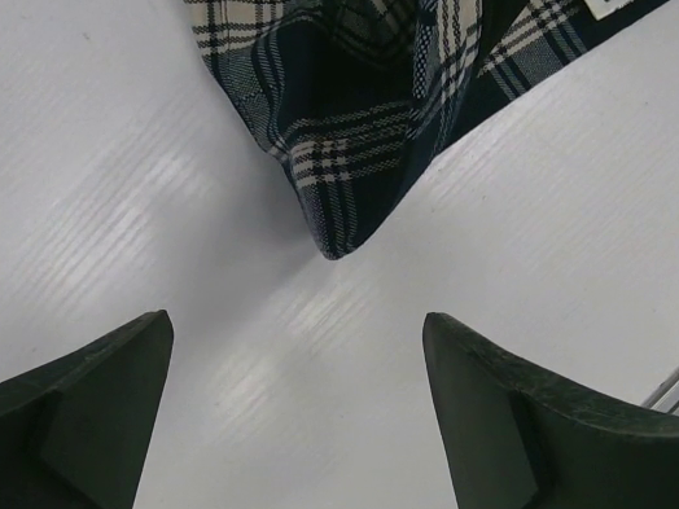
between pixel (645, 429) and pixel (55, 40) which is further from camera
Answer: Pixel (55, 40).
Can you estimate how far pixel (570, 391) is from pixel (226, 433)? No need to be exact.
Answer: Around 182 mm.
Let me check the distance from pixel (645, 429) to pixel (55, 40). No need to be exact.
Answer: Around 217 mm.
